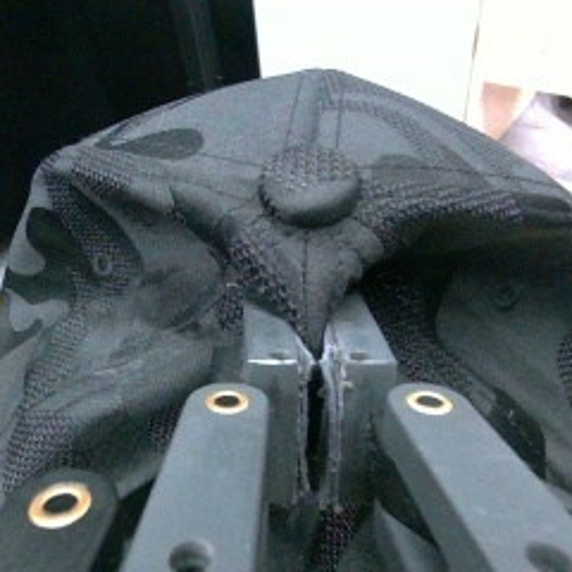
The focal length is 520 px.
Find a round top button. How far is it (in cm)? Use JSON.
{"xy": [311, 191], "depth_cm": 9.9}
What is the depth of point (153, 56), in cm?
155.2
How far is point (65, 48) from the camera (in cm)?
148.9
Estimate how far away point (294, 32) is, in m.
1.365
